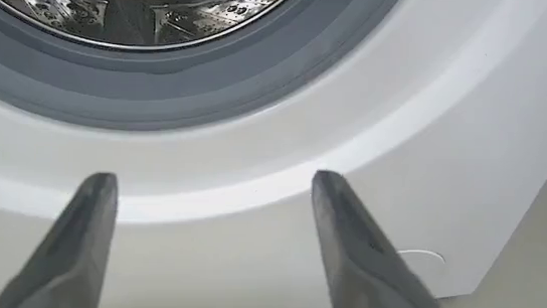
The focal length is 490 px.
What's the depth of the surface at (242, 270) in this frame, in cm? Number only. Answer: 45.5
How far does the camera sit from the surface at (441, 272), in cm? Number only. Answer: 52.6
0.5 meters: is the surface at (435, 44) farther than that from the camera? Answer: no
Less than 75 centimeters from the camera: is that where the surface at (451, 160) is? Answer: yes
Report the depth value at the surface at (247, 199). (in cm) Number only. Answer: 39.2
